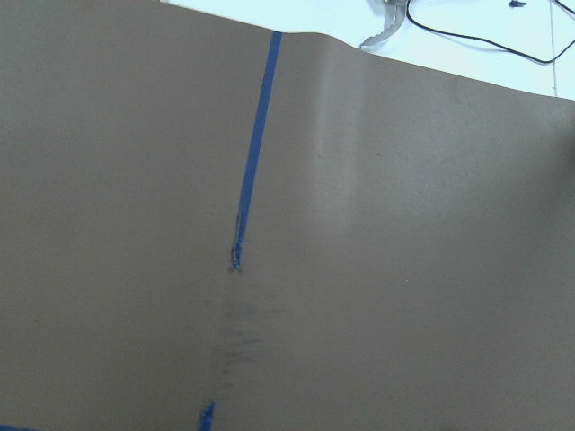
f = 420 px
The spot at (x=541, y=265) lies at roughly 40.6 centimetres from the camera.
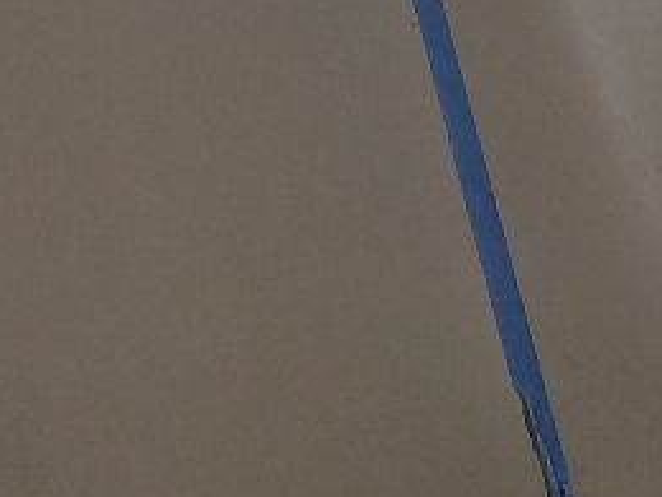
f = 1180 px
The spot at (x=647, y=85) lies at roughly 40.5 centimetres from the camera.
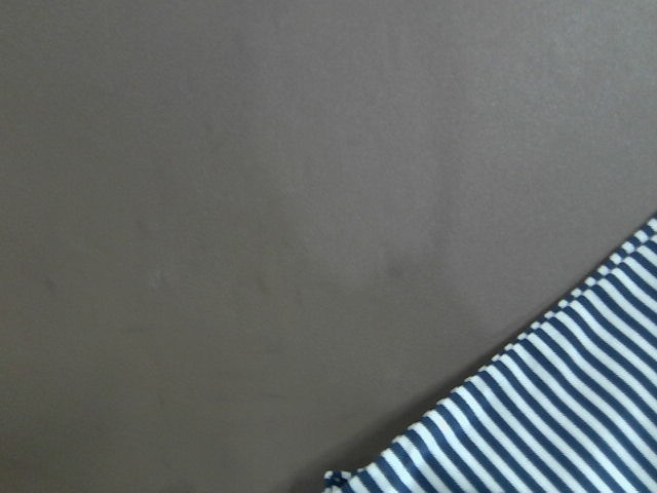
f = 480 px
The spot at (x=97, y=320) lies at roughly 16.0 centimetres from the camera.
